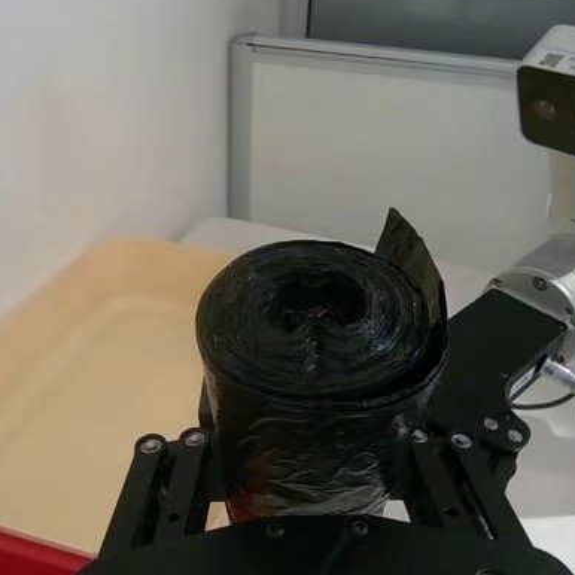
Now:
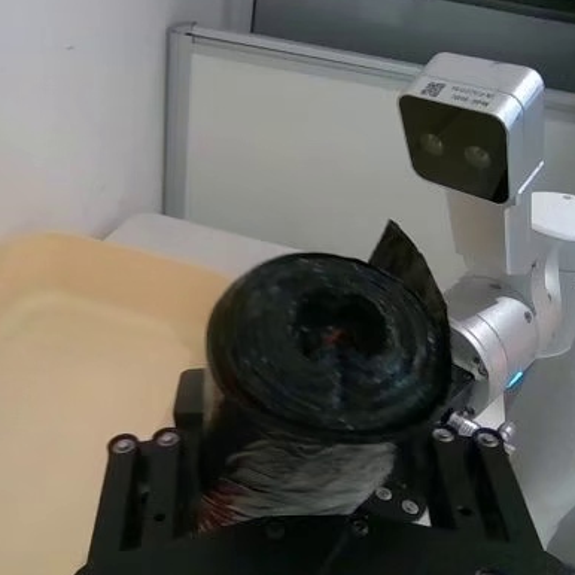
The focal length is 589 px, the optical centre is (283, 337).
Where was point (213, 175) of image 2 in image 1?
[276, 178]
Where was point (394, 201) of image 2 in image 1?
[455, 194]
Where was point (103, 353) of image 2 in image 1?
[183, 349]
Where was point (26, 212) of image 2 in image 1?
[108, 220]
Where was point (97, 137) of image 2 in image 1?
[168, 148]
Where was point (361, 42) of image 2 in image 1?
[416, 39]
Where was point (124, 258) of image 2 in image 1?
[199, 259]
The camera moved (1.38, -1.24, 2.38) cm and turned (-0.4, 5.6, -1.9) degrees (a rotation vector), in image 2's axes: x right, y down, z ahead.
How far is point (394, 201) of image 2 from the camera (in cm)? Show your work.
Same point in image 1: (455, 194)
Lens distortion: small
Corrected for the turn = (455, 194) rotated by (0.4, -5.6, 1.9) degrees = (399, 198)
Parallax in x = 399 - 394 = 5 px, too small to triangulate
Depth by eye ≈ 90.2 cm
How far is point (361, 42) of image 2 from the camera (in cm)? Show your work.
Same point in image 1: (416, 39)
Lens distortion: small
Corrected for the turn = (416, 39) rotated by (0.4, -5.6, 1.9) degrees = (367, 43)
Parallax in x = 367 - 361 = 6 px, too small to triangulate
Depth by eye ≈ 98.2 cm
